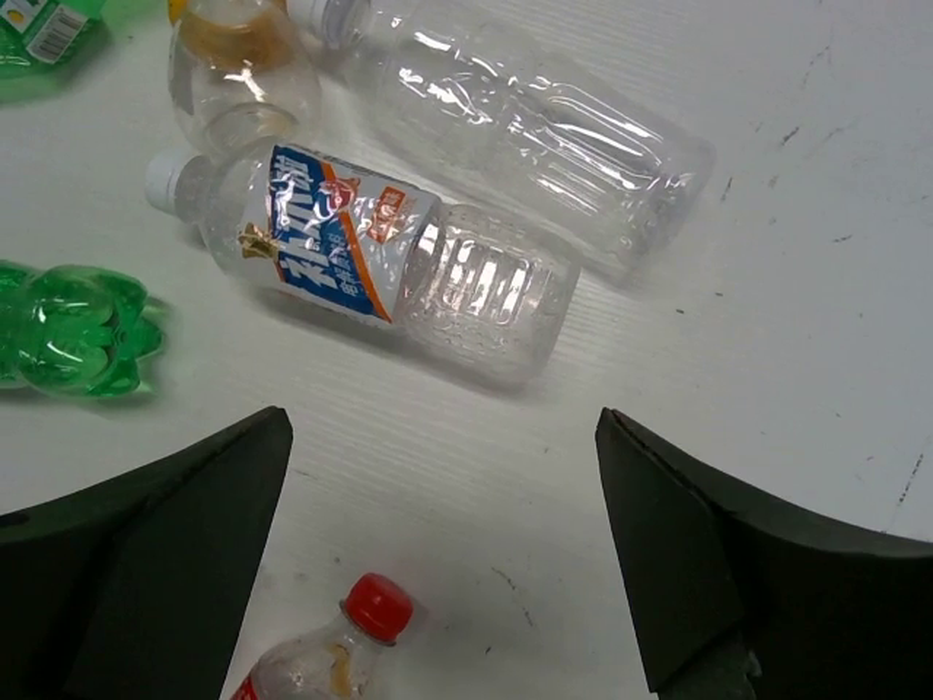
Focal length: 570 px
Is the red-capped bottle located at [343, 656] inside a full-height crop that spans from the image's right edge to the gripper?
no
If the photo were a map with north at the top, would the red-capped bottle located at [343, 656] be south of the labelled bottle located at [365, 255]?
yes
